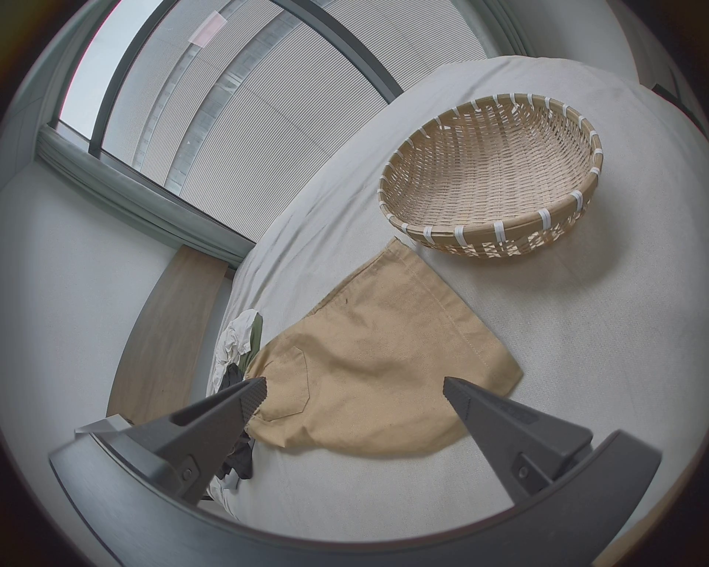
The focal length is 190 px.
Q: Depth of pixel (352, 272) from the viewer, in inches?
A: Pixel (352, 272) sits about 13.5 inches away.
Q: what is distance between pixel (294, 333) and pixel (342, 370)
In inches, please.
A: Around 5.7 inches.
Q: Along the viewing direction, how far away is pixel (342, 370), in inches?
A: Around 10.3 inches.
Q: Depth to pixel (294, 333), please. In inches, please.
A: I'd say 14.2 inches.
Q: Determine whether pixel (435, 216) or pixel (516, 263) is closer to the camera.
A: Pixel (516, 263) is in front.
Q: Tell me the distance from the camera to pixel (296, 420). In inches, please.
A: Its depth is about 10.4 inches.
